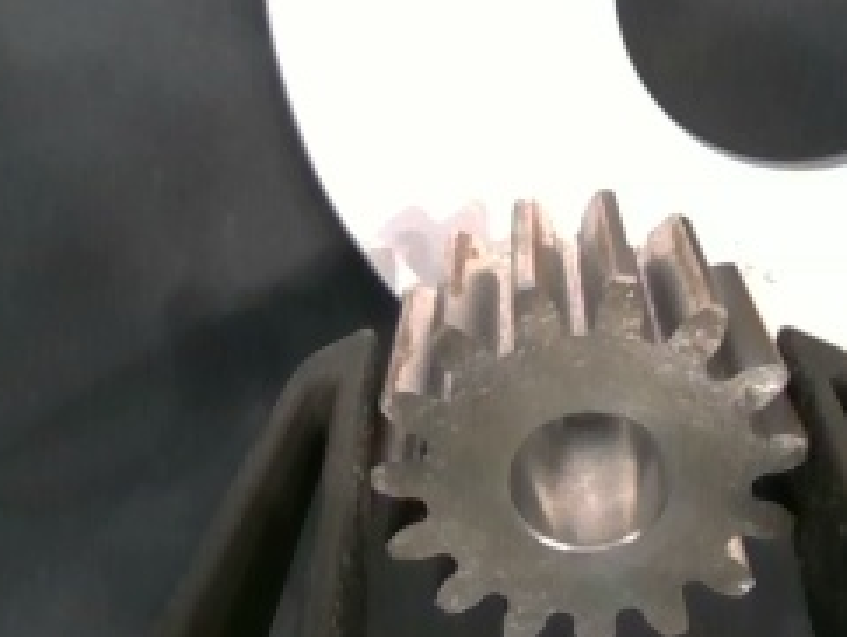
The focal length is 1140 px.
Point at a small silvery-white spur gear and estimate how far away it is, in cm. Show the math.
Location: (628, 519)
Edges: (382, 400), (807, 443)
Span in pixels = sqrt((807 - 382)**2 + (443 - 400)**2) = 427 px
Actual span ~ 3.9 cm
Depth = focal length * actual span / span in pixels = 1140 * 3.9 / 427 = 10.4 cm
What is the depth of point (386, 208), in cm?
15.0
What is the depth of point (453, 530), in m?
0.112
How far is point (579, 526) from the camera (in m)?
0.114
